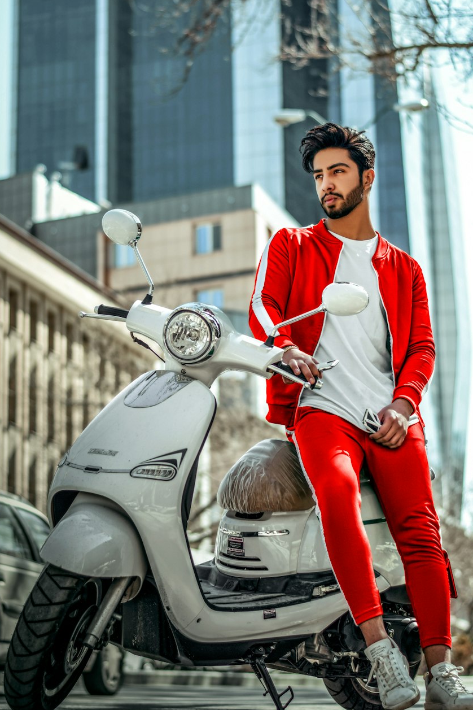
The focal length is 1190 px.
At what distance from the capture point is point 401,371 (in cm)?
475

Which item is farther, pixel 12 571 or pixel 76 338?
pixel 76 338

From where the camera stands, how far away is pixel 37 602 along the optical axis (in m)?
3.65

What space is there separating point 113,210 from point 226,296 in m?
58.3

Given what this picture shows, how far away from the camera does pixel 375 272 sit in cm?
487

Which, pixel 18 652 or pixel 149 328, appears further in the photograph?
pixel 149 328

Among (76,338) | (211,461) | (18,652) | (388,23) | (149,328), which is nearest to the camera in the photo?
(18,652)

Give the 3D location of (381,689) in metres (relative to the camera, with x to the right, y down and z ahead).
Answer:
(0.47, 1.08, 3.86)

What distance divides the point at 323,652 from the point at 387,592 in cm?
33

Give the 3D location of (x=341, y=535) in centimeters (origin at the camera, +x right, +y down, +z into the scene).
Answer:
(36, 62, 411)

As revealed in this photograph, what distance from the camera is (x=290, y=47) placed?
34.9 ft

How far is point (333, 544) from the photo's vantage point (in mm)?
4118

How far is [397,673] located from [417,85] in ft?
22.0

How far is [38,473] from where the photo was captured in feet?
142

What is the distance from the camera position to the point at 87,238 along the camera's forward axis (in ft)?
218

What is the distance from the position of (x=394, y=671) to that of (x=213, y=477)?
97.3 ft

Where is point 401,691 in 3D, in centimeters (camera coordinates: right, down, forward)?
(52, 106, 377)

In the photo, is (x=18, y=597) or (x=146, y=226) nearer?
(x=18, y=597)

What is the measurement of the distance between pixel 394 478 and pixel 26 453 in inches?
1544

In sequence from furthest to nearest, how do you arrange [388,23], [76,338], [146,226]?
1. [146,226]
2. [76,338]
3. [388,23]

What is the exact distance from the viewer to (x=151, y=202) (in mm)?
65748

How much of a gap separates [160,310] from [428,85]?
6.65 m

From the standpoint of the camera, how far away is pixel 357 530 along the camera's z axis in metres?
4.13
